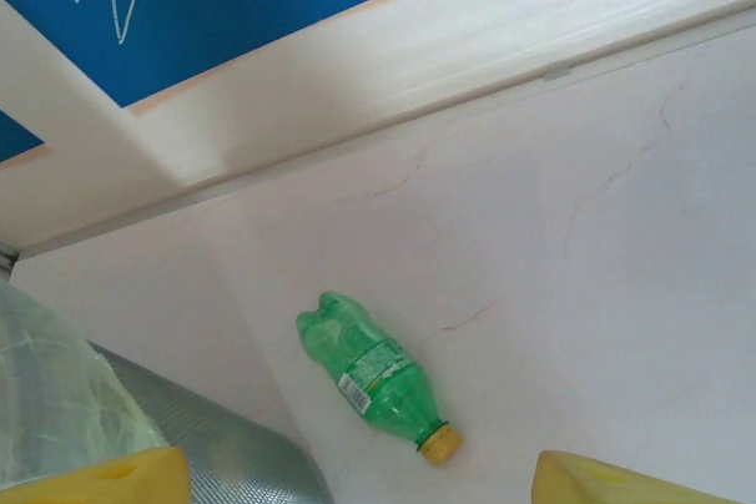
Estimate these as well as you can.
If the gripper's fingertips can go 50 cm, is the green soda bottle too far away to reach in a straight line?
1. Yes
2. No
2.

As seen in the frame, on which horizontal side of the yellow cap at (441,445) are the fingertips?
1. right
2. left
2.

